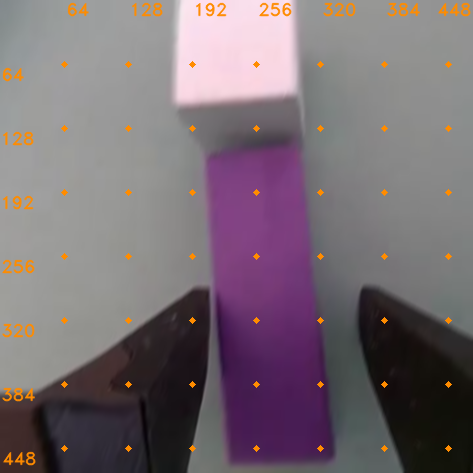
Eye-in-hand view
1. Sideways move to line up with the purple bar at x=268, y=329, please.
The side-to-side move that centers the gripper on the purple bar at x=268, y=329 is 0.5 cm left.
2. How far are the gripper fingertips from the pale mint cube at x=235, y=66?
The distance from the fingertips to the pale mint cube at x=235, y=66 is 6.1 cm.
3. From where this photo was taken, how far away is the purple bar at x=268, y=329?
The scene depth at the purple bar at x=268, y=329 is 9.8 cm.
